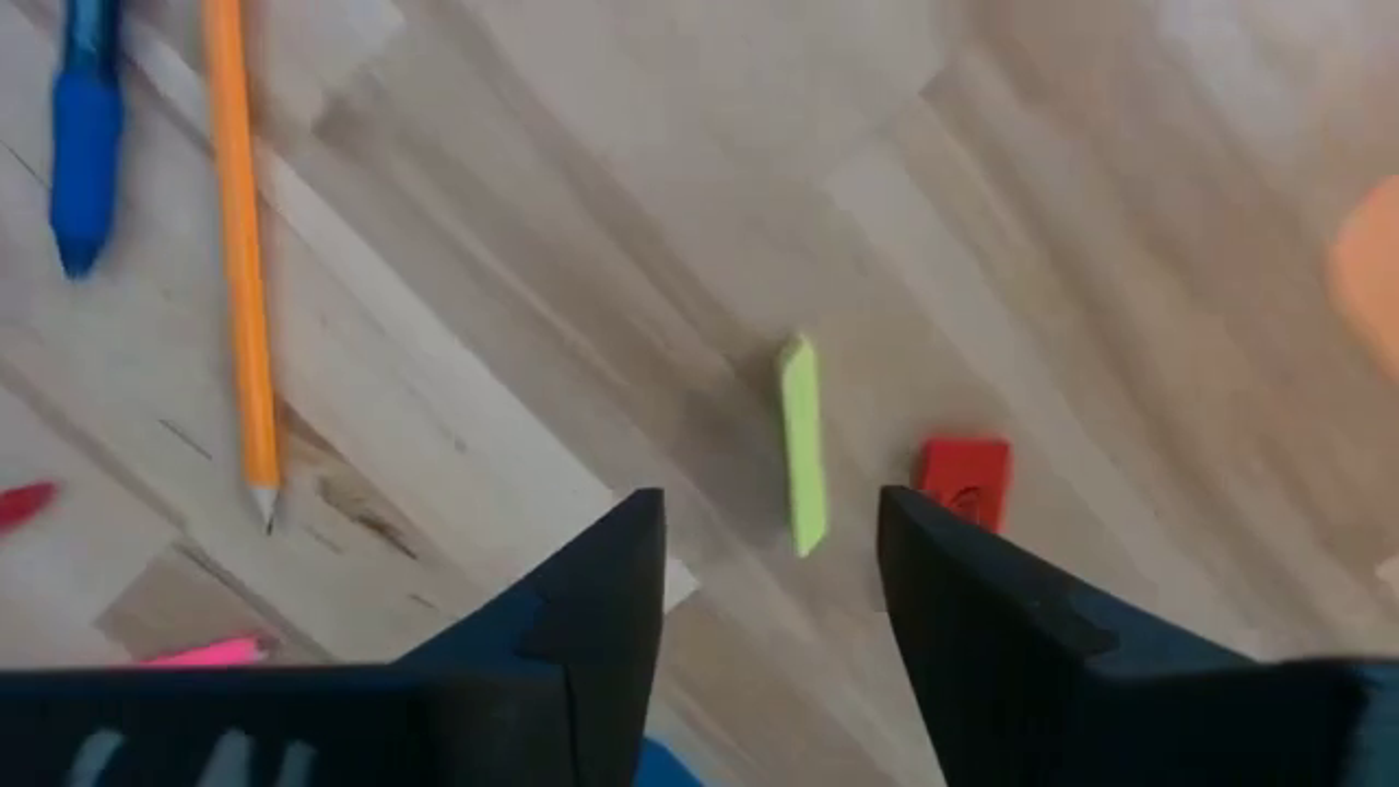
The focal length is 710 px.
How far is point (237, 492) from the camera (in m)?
0.181
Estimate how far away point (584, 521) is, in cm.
18.2
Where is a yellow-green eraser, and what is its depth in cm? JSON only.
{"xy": [805, 444], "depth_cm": 17.0}
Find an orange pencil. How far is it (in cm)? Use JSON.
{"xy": [243, 250], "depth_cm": 16.4}
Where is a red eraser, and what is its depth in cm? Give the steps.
Location: (962, 479)
Opposite edges: (911, 467), (1007, 487)
Size in pixels = √((1007 − 911)² + (487 − 467)²) = 98 px
Real size ≈ 2.3 cm
Distance = focal length × real size ÷ size in pixels = 710 × 2.3 ÷ 98 = 16.7 cm
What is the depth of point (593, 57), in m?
0.156
